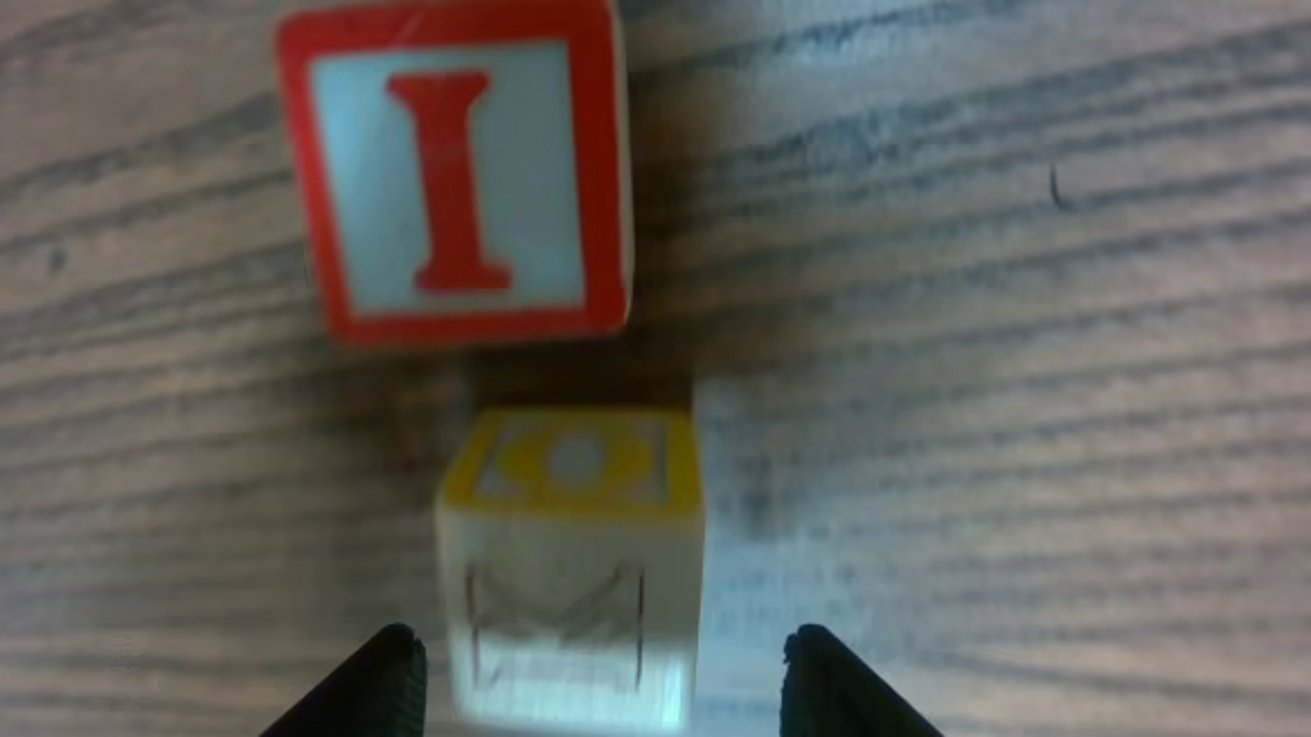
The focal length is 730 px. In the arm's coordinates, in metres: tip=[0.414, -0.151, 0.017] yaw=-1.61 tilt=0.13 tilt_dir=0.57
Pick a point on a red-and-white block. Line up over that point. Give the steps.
Red-and-white block: pixel (451, 93)
Going straight down, the gripper lands at: (585, 666)
Offset right in the image: about -0.012 m
Offset up in the image: about 0.069 m
Image right, in the arm's axes = (cos(yaw), sin(yaw)) = (cos(-1.61), sin(-1.61)) = (-0.039, -0.999)
Image up, in the arm's axes = (-sin(yaw), cos(yaw)) = (0.999, -0.039)
Move = offset right * image right + offset up * image up = -0.012 * (-0.039, -0.999) + 0.069 * (0.999, -0.039) = (0.069, 0.009) m
Goal = tip + move = (0.414, -0.151) + (0.069, 0.009) = (0.483, -0.142) m
Length of the move = sqrt(0.069^2 + 0.009^2) = 0.070 m
Lined up before the move (within 0.02 m)? 0.070 >= 0.02, so no
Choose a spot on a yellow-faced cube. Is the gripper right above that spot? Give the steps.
Yellow-faced cube: pixel (573, 505)
Going straight down, the gripper lands at: (585, 666)
Offset right in the image: about -0.001 m
Offset up in the image: about 0.027 m
Image right, in the arm's axes = (cos(yaw), sin(yaw)) = (cos(-1.61), sin(-1.61)) = (-0.039, -0.999)
Image up, in the arm's axes = (-sin(yaw), cos(yaw)) = (0.999, -0.039)
Move = offset right * image right + offset up * image up = -0.001 * (-0.039, -0.999) + 0.027 * (0.999, -0.039) = (0.027, 0.000) m
Goal = tip + move = (0.414, -0.151) + (0.027, 0.000) = (0.441, -0.151) m
Length of the move = sqrt(0.027^2 + 0.000^2) = 0.027 m
Lined up (within 0.02 m)? 0.027 >= 0.02, so no
